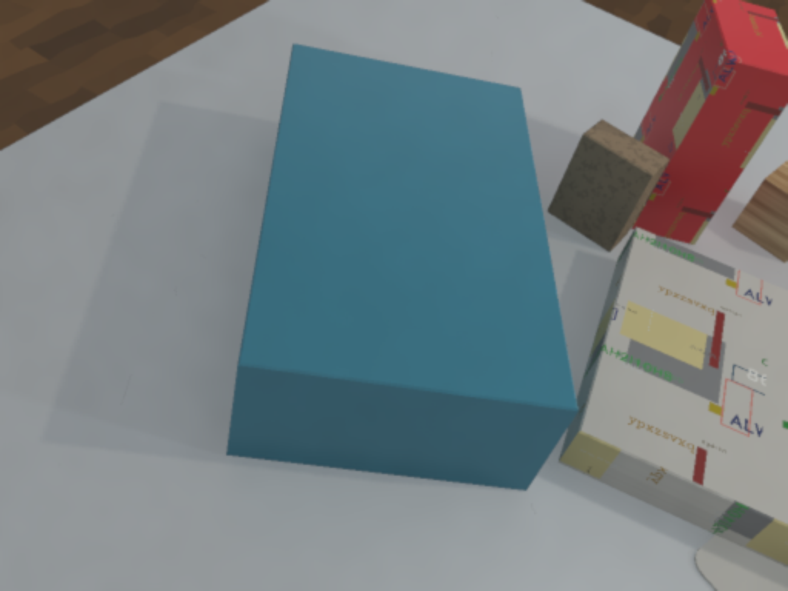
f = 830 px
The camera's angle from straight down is 44°.
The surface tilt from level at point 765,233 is 90°.
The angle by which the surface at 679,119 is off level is 90°.
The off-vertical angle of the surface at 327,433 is 0°.
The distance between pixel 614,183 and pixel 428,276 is 156 millimeters.
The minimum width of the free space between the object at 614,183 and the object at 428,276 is 32 millimeters.
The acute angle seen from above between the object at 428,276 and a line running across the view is 90°.
